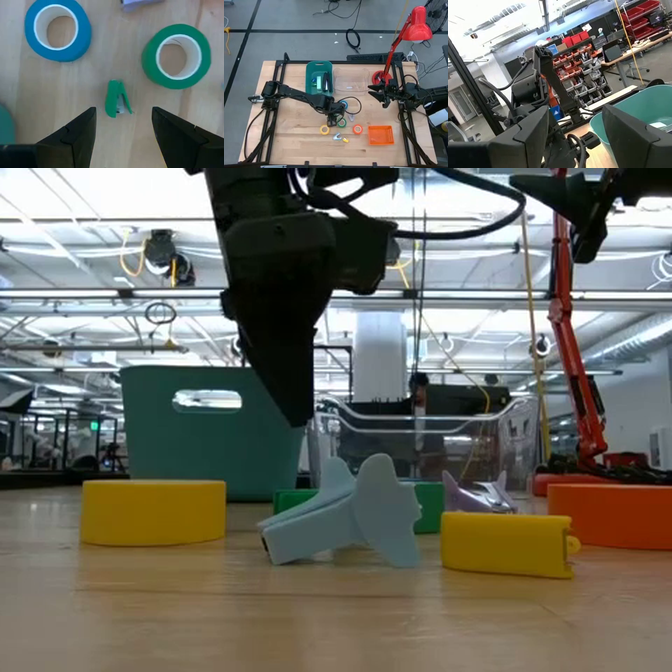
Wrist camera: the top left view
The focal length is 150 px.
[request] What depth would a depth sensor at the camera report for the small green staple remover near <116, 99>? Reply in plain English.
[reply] The camera is separated from the small green staple remover near <116, 99> by 6.1 inches.
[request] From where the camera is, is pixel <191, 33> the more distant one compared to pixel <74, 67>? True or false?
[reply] false
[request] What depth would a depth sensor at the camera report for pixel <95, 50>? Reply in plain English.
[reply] The distance between the lens and pixel <95, 50> is 6.6 inches.
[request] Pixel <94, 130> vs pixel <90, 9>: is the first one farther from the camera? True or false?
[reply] false
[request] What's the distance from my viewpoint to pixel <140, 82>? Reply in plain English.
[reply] The depth of pixel <140, 82> is 6.7 inches.
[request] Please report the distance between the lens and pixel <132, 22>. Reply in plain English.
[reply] Pixel <132, 22> appears at a camera distance of 6.5 inches.
